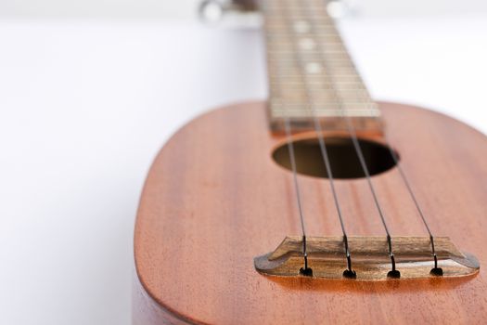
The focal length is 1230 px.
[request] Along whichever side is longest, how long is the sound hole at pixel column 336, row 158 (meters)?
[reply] 0.055 meters
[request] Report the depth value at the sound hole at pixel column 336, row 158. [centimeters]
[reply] 56.0 centimeters
